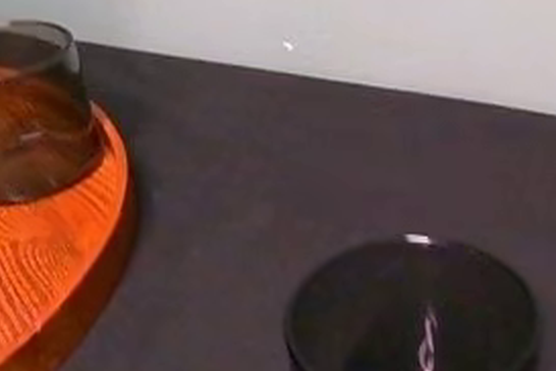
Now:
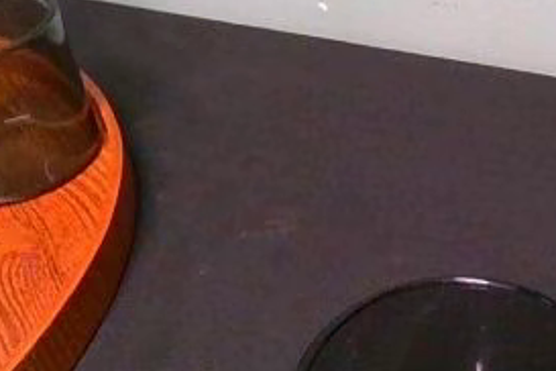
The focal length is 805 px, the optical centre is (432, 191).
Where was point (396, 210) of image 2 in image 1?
[354, 204]
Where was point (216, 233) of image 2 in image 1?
[206, 223]
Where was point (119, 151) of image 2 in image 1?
[122, 158]
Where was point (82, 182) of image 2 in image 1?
[89, 184]
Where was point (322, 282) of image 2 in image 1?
[296, 257]
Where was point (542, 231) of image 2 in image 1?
[473, 217]
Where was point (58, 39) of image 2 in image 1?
[73, 67]
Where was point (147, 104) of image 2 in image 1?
[139, 126]
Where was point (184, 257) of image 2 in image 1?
[180, 241]
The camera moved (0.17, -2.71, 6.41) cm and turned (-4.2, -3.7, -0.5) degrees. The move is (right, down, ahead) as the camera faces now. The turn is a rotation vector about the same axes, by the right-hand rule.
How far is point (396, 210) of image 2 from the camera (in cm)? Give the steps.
In image 1: (354, 204)
Lens distortion: small
Corrected for the turn = (354, 204) rotated by (4.2, 3.7, 0.5) degrees = (406, 145)
Shift in y = 145 - 210 = -65 px
Pixels from centre = 145 - 191 = -46 px
Depth = (focal length * move down - pixels from centre * move ahead) / shift = (805 * (-2.71) - (-46) * 6.41) / (-65) = (-2181.55 - (-294.86)) / (-65) = -1886.69 / (-65) = 29.0 cm
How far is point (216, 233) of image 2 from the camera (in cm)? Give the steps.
In image 1: (206, 223)
Lens distortion: small
Corrected for the turn = (206, 223) rotated by (4.2, 3.7, 0.5) degrees = (261, 162)
Shift in y = 162 - 233 = -71 px
Pixels from centre = 162 - 191 = -29 px
Depth = (focal length * move down - pixels from centre * move ahead) / shift = (805 * (-2.71) - (-29) * 6.41) / (-71) = (-2181.55 - (-185.89)) / (-71) = -1995.66 / (-71) = 28.1 cm
